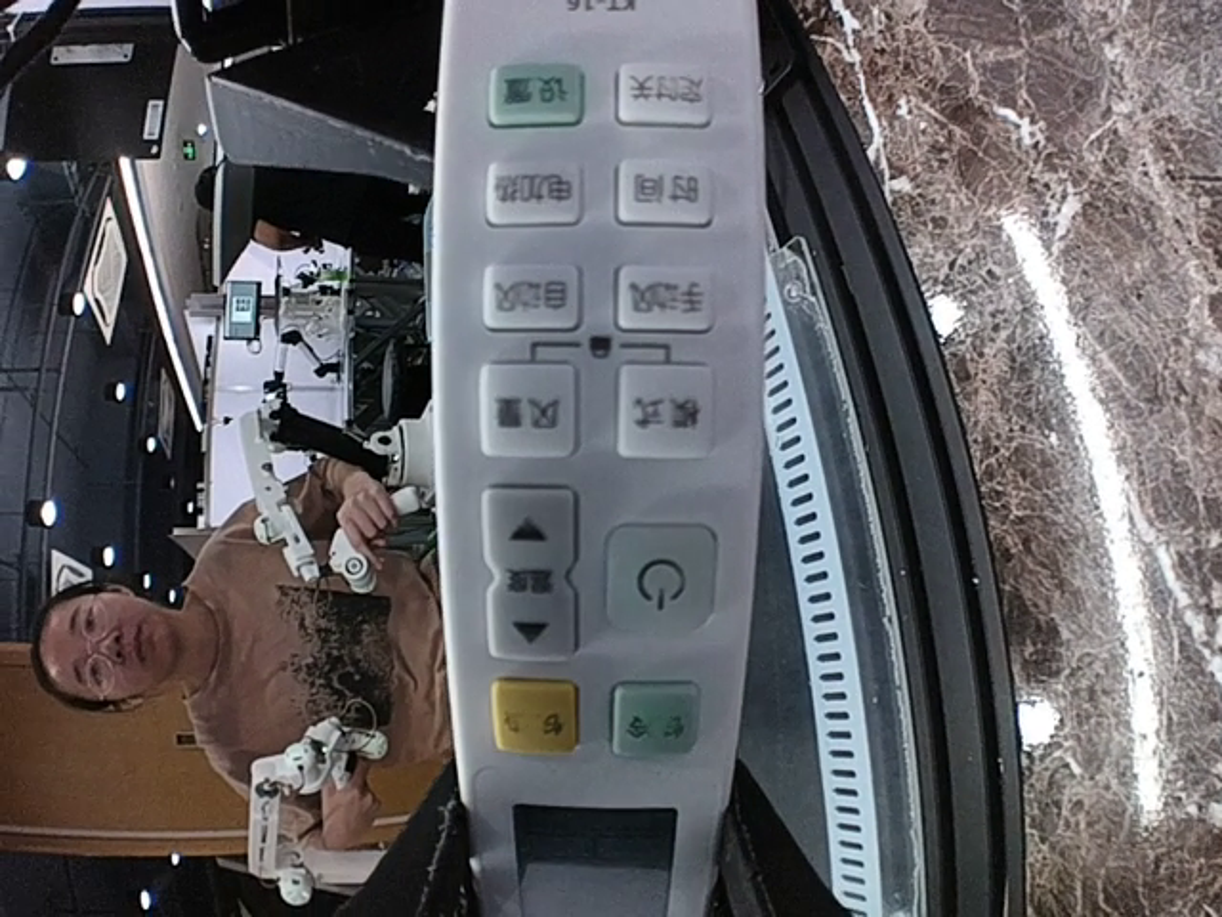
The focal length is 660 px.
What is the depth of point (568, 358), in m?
0.065
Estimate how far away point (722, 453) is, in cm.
6.7
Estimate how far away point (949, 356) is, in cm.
26.0
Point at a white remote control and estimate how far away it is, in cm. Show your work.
Location: (600, 234)
Opposite edges: (438, 458), (760, 458)
Size in pixels = 760 - 438 = 322 px
Real size ~ 3.4 cm
Depth = focal length * real size / size in pixels = 660 * 3.4 / 322 = 7.0 cm
